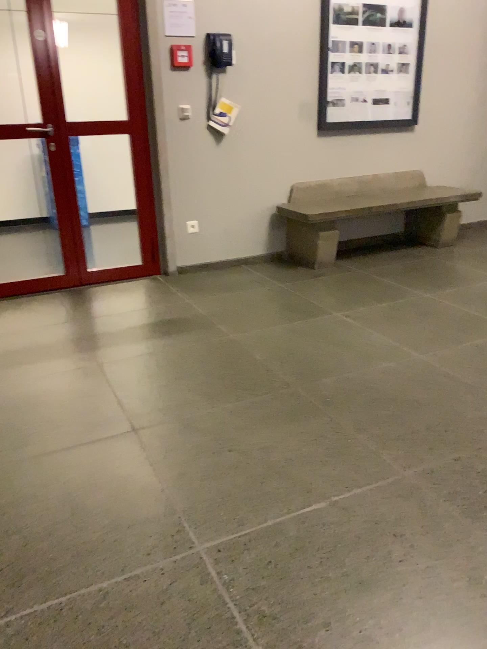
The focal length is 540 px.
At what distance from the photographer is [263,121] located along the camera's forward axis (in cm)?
405

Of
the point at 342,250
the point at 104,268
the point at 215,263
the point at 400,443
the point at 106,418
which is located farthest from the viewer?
the point at 342,250

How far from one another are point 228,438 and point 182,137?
255 centimetres

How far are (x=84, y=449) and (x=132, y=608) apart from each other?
75 cm

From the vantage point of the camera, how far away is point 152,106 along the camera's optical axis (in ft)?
11.9

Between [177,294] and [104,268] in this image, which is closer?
[177,294]

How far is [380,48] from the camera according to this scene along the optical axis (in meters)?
4.27

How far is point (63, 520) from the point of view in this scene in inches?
63.2

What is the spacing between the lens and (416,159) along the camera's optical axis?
478 centimetres

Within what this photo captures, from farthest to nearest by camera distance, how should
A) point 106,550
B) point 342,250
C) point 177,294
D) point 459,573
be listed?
1. point 342,250
2. point 177,294
3. point 106,550
4. point 459,573

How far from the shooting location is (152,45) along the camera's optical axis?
139 inches

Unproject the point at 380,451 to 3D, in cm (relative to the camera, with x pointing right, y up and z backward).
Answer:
(49, -47, -190)

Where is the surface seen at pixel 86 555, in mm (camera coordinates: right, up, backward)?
(-427, -650, -1472)

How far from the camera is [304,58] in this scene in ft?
13.2

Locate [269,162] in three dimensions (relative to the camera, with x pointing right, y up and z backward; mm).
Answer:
(205, 1203, -4176)

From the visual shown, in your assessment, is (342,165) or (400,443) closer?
(400,443)

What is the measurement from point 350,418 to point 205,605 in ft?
3.29

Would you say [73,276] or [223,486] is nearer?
[223,486]

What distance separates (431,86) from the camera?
15.2 ft

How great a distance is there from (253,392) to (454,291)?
1.89 meters

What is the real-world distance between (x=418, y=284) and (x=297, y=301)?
0.94 metres

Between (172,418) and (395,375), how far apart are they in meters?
1.04

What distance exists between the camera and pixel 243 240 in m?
4.30
